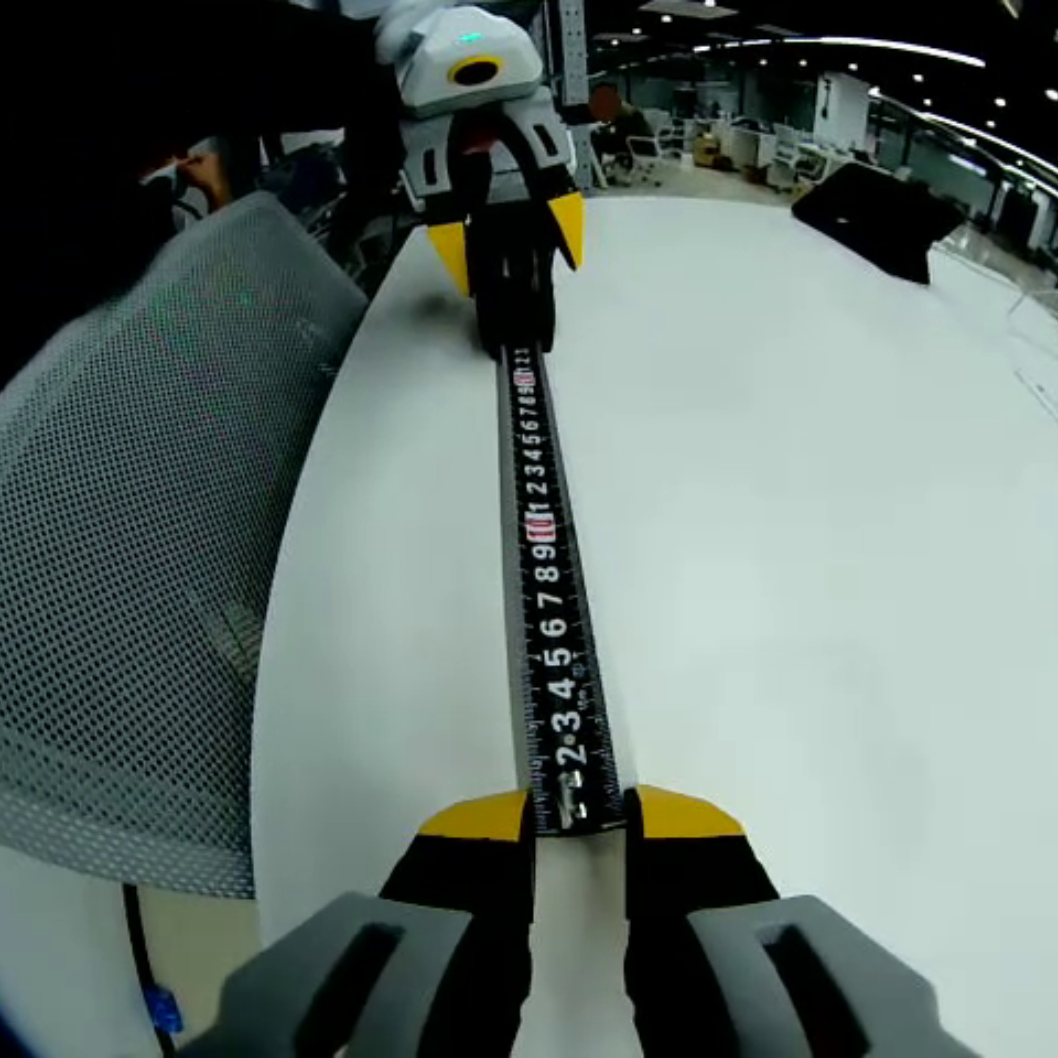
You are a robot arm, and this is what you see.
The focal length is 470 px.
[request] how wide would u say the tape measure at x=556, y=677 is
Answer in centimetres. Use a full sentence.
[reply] The breadth of the tape measure at x=556, y=677 is about 2.5 cm.
